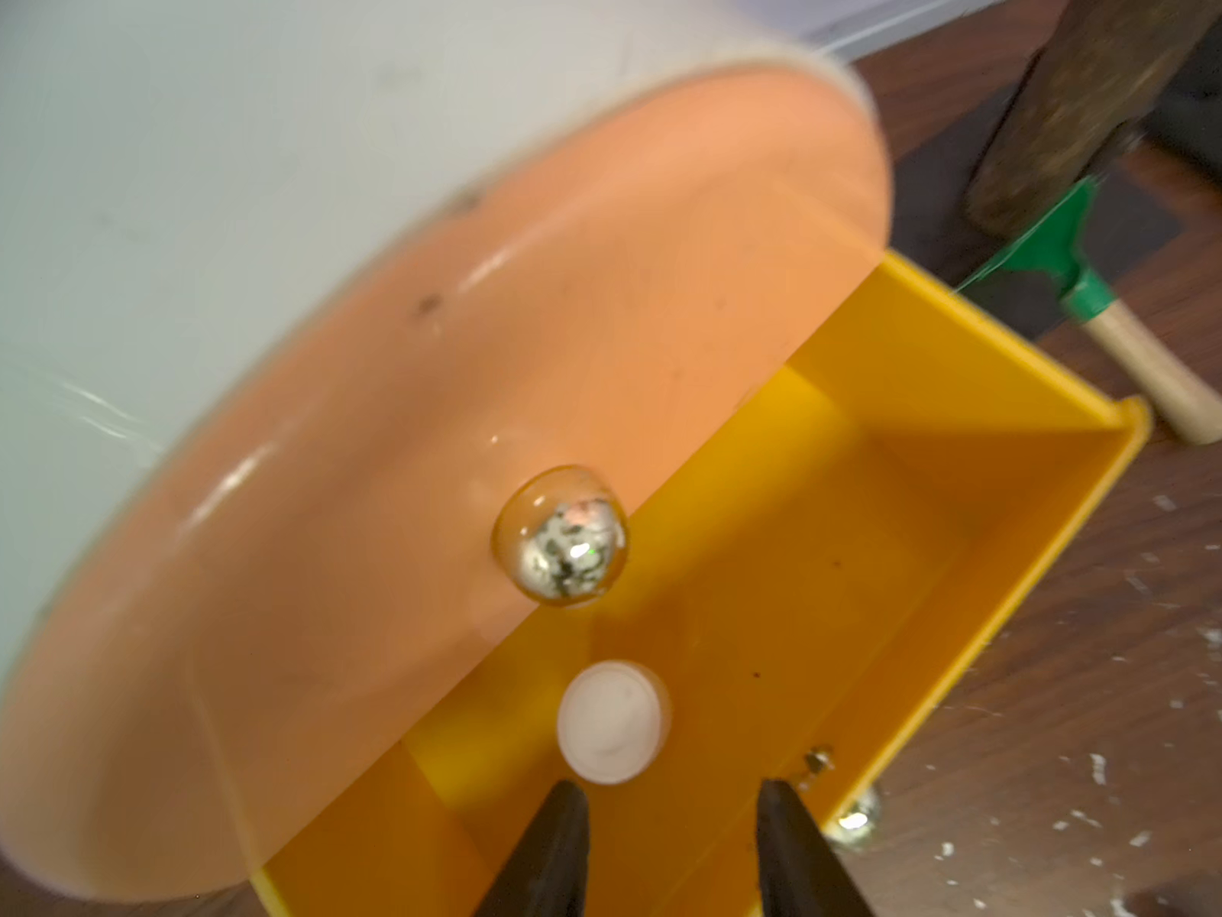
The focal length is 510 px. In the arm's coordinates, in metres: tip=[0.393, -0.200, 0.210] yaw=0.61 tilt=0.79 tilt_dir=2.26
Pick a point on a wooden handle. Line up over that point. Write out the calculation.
Wooden handle: at (1200, 415)
Where the gripper would land: (693, 717)
Offset right in the picture ≈ 0.278 m
Offset up in the picture ≈ 0.143 m
Picture right, in the arm's axes = (cos(yaw), sin(yaw)) = (cos(0.61), sin(0.61)) = (0.820, 0.573)
Picture up, in the arm's axes = (-sin(yaw), cos(yaw)) = (-0.573, 0.820)
Move = offset right × picture right + offset up × picture up = 0.278 × (0.820, 0.573) + 0.143 × (-0.573, 0.820) = (0.146, 0.277) m
New position = tip + move = (0.393, -0.200) + (0.146, 0.277) = (0.539, 0.077) m
Distance to move = √(0.146² + 0.277²) = 0.313 m
Lined up before moving (within 0.02 m)? 0.313 ≥ 0.02, so no
